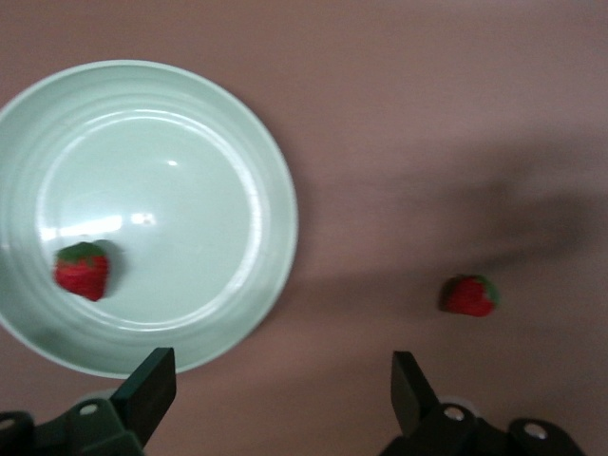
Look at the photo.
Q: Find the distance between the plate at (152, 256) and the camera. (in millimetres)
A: About 252 millimetres
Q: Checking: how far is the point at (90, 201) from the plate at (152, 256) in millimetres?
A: About 54 millimetres
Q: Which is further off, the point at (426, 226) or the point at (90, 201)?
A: The point at (426, 226)
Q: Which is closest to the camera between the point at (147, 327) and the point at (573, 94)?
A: The point at (147, 327)
